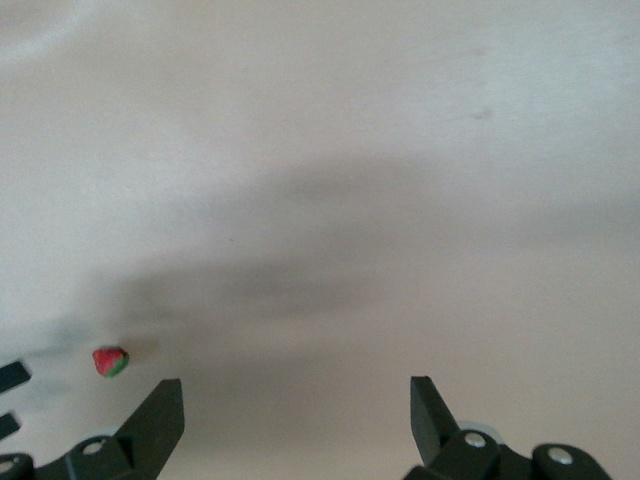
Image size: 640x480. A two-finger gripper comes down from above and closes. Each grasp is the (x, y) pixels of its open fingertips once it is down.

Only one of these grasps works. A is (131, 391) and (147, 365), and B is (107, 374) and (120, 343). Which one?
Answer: B

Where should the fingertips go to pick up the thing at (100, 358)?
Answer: [[107, 342], [116, 379]]

